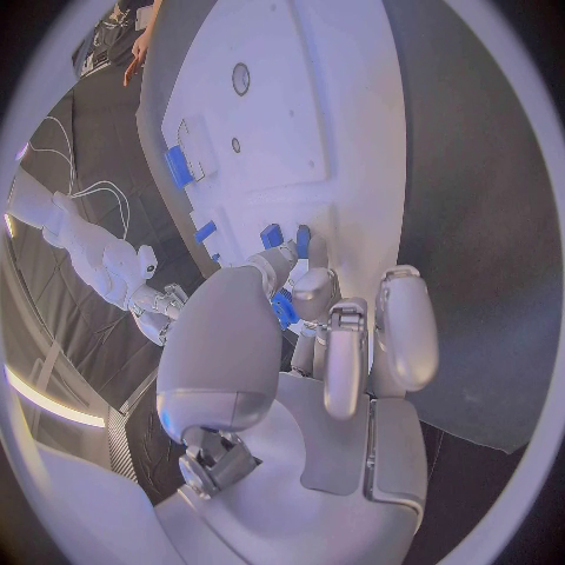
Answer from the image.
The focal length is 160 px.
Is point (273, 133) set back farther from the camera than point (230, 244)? Nope
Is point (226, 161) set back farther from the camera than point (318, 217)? Yep
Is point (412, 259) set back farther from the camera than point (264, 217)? Nope
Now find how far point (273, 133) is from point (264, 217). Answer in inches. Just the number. 3.0
